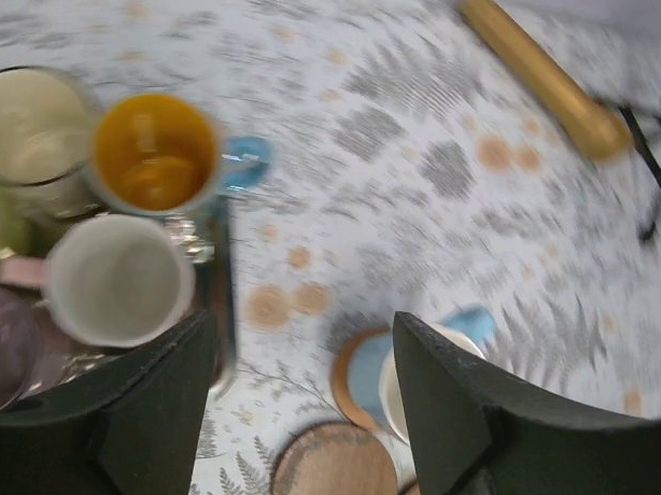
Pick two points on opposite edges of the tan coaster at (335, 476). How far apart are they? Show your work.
True size ≈ 10.3 cm
Edge pixels: (276, 469), (394, 469)
Size in the image = 394 − 276 = 118 px
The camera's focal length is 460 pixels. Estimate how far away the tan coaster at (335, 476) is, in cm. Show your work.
Depth = focal length × true size / size in the image = 460 × 10.3 / 118 = 40.2 cm
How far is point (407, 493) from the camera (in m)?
0.402
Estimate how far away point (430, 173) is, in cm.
46.7
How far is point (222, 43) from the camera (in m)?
0.443
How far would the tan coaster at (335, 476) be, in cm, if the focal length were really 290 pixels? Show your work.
Depth = focal length × true size / size in the image = 290 × 10.3 / 118 = 25.3 cm
